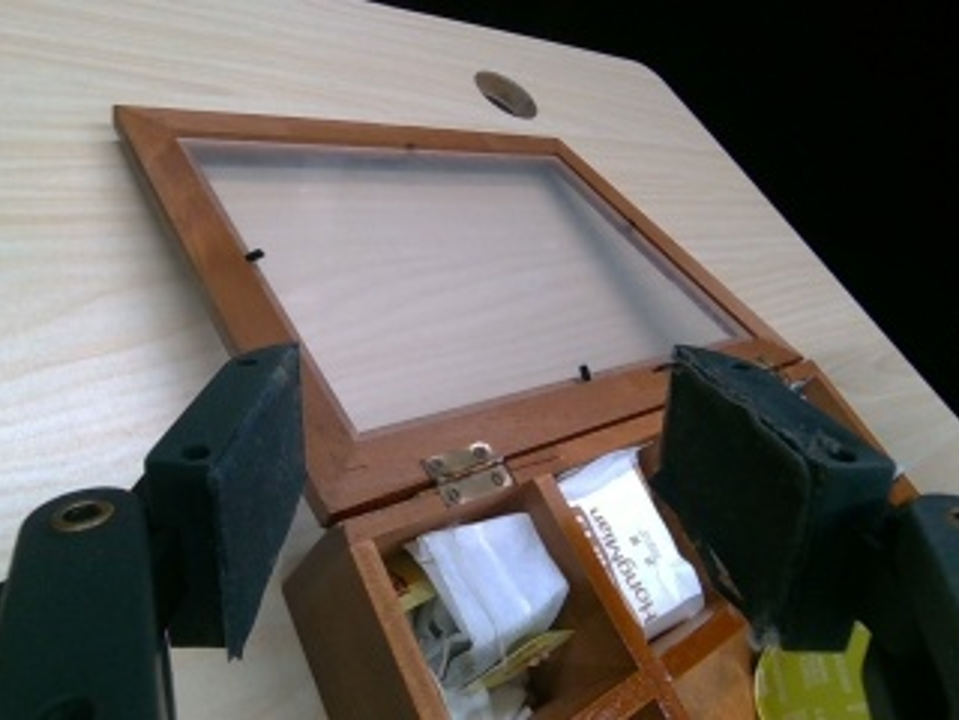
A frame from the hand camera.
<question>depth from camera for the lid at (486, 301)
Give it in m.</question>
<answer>0.308</answer>
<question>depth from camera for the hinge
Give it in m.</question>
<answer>0.181</answer>
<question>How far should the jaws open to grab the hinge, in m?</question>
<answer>0.015</answer>
